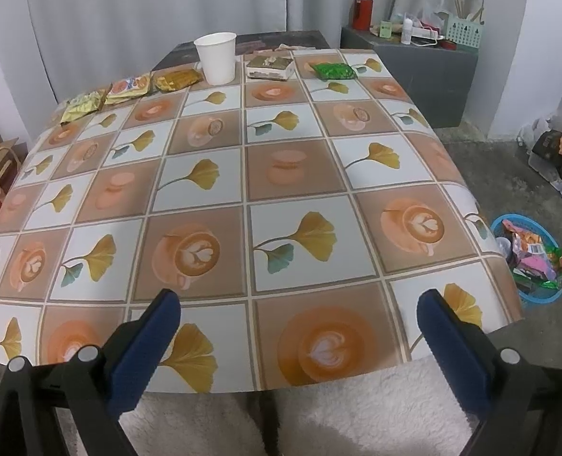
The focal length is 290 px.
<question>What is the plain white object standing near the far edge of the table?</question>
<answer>It is a white cup.</answer>
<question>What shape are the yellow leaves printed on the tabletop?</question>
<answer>Fan-shaped</answer>
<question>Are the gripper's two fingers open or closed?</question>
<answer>The gripper's two fingers are open.</answer>
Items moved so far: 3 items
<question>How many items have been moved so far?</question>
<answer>3 items</answer>
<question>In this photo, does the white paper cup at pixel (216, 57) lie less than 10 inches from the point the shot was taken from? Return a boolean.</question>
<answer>false</answer>
